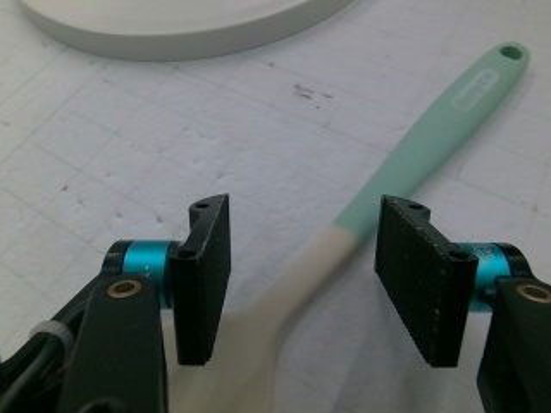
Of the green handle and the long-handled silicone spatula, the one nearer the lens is the long-handled silicone spatula.
